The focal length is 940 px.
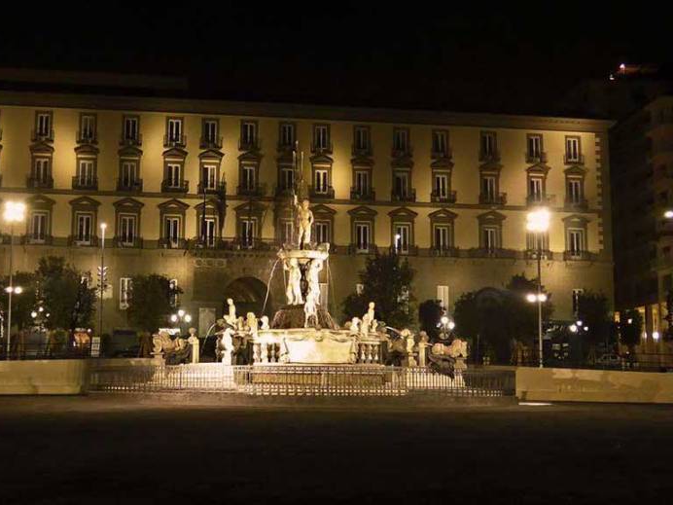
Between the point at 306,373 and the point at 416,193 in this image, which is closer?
the point at 306,373

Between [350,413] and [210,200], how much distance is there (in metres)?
51.9

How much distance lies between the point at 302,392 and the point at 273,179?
2051 inches

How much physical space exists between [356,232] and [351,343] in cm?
4543

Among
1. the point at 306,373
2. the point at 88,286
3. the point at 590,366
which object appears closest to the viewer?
the point at 306,373

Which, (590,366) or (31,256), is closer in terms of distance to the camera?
(590,366)

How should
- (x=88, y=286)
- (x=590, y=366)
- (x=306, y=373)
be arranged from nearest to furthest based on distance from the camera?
(x=306, y=373) → (x=590, y=366) → (x=88, y=286)

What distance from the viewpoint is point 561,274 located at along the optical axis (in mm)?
79962

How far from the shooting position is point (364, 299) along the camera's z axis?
7113 cm

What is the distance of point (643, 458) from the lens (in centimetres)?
1518

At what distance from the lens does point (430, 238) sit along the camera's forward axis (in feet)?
260

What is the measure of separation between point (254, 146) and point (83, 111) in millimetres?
14131

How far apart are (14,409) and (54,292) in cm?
4037

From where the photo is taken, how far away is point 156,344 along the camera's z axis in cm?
3946

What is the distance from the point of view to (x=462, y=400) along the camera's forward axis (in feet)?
90.9

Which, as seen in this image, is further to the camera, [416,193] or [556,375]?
[416,193]

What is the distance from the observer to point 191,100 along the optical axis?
76.2m

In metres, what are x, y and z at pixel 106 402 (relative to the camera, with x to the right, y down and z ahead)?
(-6.87, 4.48, 27.75)

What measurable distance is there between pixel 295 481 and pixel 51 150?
2621 inches

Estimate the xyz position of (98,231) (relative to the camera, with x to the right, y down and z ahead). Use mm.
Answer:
(-18817, -1697, 73439)

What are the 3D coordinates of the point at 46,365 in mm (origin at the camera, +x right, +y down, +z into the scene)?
(-10636, 4138, 33891)

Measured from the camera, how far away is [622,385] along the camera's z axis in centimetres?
3284

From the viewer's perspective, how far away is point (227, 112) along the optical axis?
7728cm
